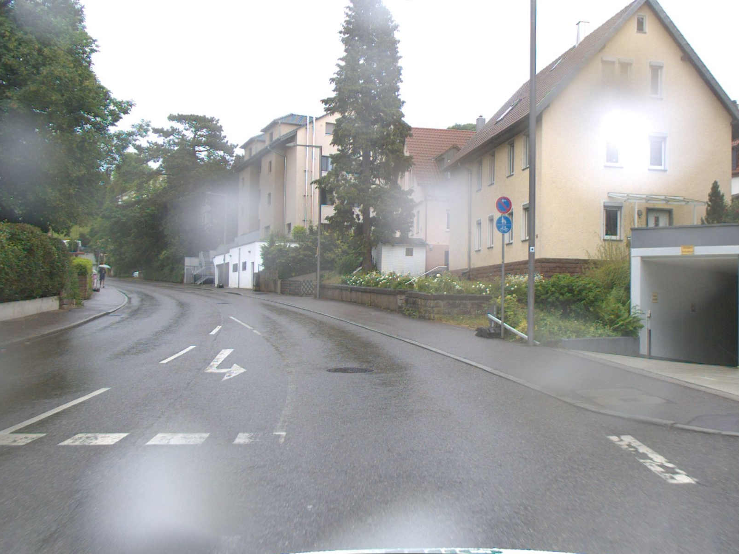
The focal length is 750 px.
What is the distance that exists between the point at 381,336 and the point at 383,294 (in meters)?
11.0

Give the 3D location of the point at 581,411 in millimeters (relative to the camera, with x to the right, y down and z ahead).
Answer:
(2462, 1488, 8571)

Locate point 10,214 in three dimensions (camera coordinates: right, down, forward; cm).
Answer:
(-1324, -219, 2819)

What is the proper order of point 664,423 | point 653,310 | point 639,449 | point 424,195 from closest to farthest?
point 639,449
point 664,423
point 653,310
point 424,195

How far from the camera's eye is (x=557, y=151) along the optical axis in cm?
2964

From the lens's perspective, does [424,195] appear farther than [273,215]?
No

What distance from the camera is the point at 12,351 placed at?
15.9 metres

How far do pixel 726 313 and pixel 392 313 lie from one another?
12056 millimetres

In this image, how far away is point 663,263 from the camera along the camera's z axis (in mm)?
19336

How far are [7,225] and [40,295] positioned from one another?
337 cm

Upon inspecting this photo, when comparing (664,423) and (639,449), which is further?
(664,423)

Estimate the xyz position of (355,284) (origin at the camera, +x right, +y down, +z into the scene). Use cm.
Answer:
(-66, 33, 3698)

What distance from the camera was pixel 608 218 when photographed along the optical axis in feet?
108

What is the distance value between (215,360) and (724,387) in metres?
8.83

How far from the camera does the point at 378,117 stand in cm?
4281

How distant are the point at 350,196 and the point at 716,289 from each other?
20.7 metres

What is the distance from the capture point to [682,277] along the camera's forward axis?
67.6 ft

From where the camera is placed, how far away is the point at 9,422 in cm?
828

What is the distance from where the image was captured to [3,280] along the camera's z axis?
64.3 feet

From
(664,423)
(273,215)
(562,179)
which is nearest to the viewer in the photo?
(664,423)

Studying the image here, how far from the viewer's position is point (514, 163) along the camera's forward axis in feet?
107

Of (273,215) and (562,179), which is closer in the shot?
(562,179)

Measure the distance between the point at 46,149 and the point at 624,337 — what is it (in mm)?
21401
